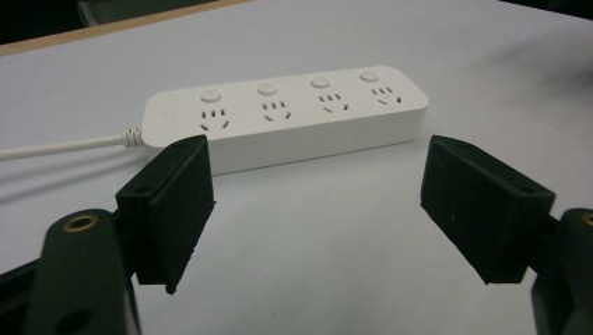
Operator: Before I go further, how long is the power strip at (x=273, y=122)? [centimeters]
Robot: 19.5 centimeters
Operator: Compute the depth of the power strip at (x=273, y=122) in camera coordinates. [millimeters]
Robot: 201 millimeters
